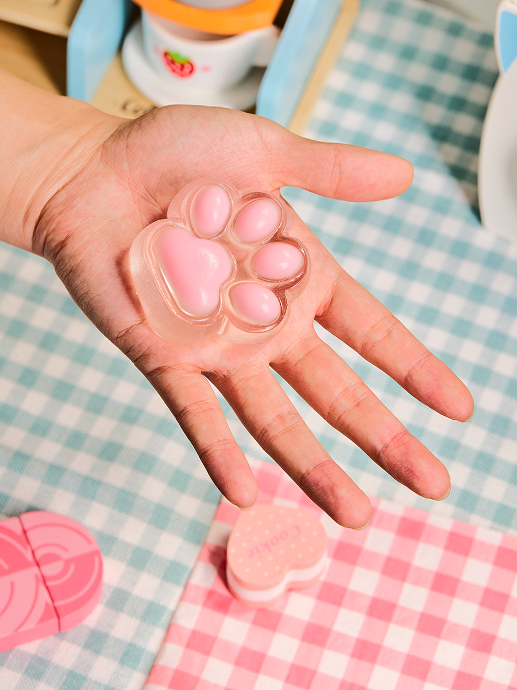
Q: What's the minimum gripper opening that fits around the cat paw shape toy at (219, 265) (centimetres)?
A: 6.4 cm
Q: Camera distance of the cat paw shape toy at (219, 265) (centimetres)?
A: 41.1 cm
